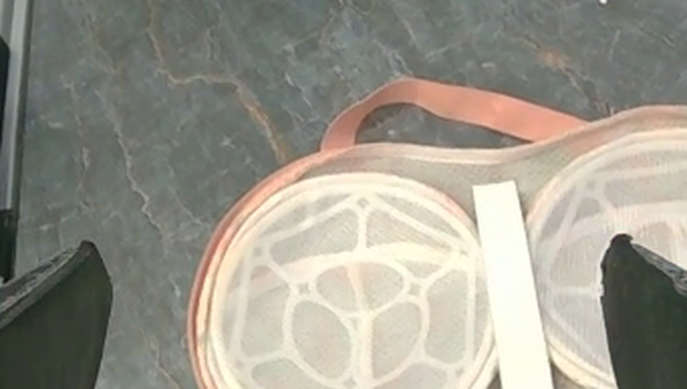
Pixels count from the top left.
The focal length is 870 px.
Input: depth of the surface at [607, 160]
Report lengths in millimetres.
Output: 439 mm
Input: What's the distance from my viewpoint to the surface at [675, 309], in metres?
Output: 0.116 m
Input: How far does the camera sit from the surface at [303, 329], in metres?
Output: 0.437 m
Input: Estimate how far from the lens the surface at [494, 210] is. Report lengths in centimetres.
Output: 44.1 cm
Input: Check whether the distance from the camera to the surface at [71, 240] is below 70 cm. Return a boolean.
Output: true
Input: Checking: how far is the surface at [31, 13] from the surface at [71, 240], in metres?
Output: 0.208 m
